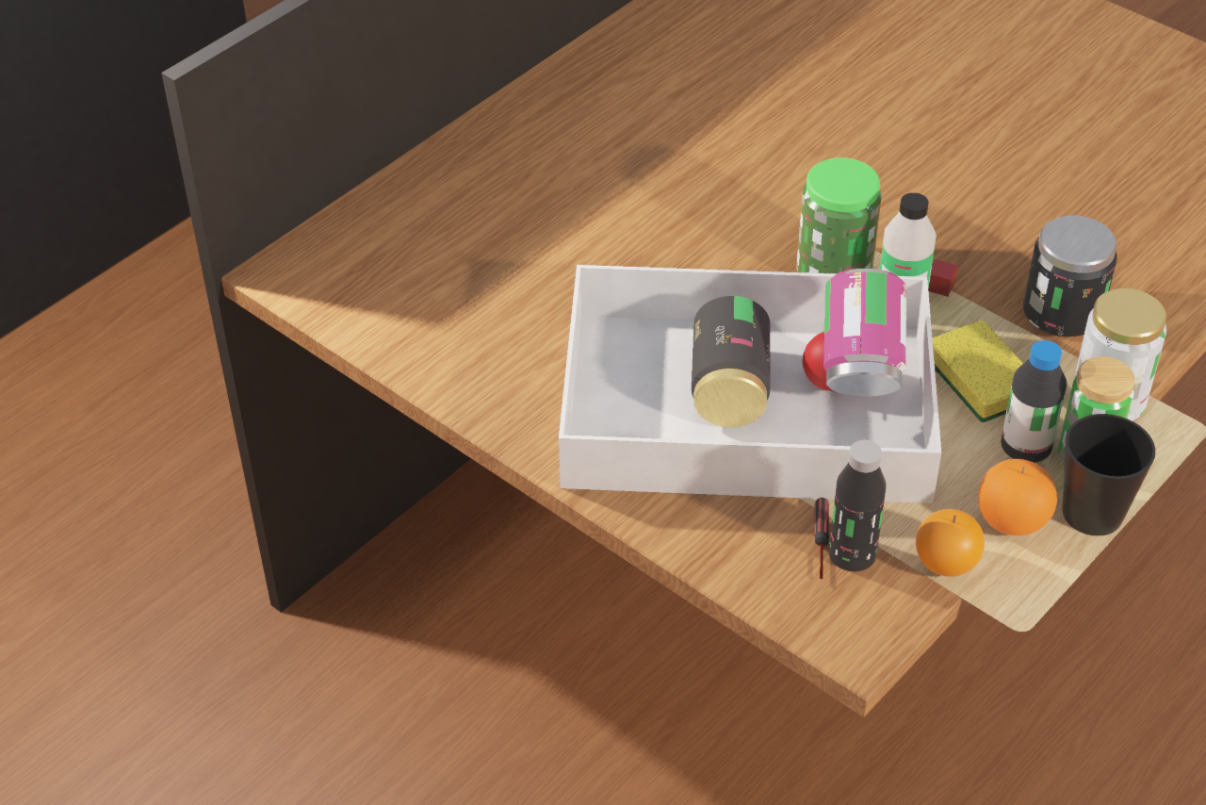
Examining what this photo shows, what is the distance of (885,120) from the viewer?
2436 mm

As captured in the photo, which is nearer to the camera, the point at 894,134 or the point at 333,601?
the point at 894,134

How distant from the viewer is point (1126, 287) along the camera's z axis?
221.9cm

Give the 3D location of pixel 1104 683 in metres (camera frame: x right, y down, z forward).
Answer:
(0.660, 0.370, 2.576)

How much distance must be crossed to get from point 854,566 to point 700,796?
0.641m

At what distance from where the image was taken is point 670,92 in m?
2.479

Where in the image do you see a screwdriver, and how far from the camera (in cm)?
(822, 528), 195.2 cm

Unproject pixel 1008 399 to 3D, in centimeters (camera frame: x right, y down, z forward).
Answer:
(42.7, -0.3, 206.2)

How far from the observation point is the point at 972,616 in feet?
8.716

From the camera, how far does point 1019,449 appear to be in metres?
2.020

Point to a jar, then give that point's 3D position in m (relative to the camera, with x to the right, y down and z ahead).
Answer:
(1068, 273), at (0.498, -0.138, 2.096)

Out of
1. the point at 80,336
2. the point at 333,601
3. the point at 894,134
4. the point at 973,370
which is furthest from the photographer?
the point at 80,336

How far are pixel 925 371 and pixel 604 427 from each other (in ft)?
1.126

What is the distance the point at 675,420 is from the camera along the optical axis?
2.073 m

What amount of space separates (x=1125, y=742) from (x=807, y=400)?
2.480 feet

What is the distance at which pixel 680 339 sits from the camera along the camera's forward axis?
7.083 feet

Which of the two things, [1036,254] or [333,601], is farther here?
[333,601]

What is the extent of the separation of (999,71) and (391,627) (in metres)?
1.086

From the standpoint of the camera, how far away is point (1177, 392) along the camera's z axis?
2950 mm
